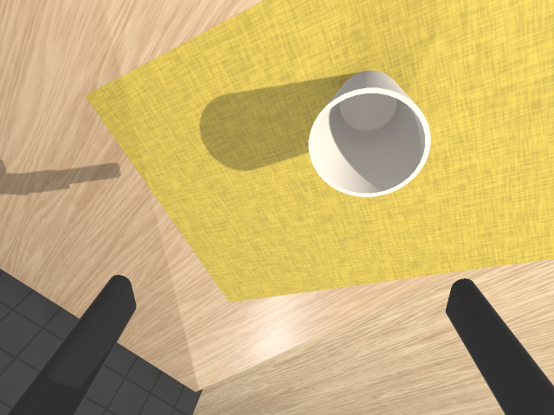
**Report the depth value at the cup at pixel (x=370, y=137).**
28.0 cm.

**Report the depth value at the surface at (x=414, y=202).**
32.3 cm.

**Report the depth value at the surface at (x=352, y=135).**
28.2 cm.

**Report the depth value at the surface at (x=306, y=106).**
29.4 cm.

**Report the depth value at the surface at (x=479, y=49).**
24.3 cm.

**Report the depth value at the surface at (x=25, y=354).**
51.6 cm.

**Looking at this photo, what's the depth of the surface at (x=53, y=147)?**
38.3 cm.

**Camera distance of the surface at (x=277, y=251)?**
39.7 cm.

